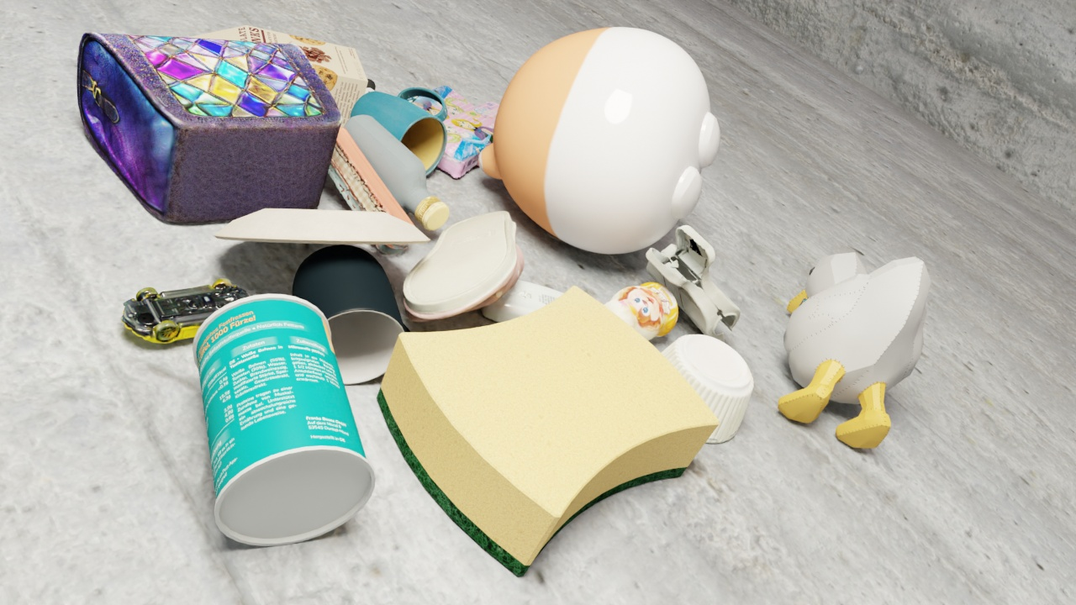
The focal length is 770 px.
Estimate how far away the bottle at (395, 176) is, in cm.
87.0
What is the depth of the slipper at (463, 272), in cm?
77.2
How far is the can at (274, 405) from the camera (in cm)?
53.8
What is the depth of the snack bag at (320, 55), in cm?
96.2
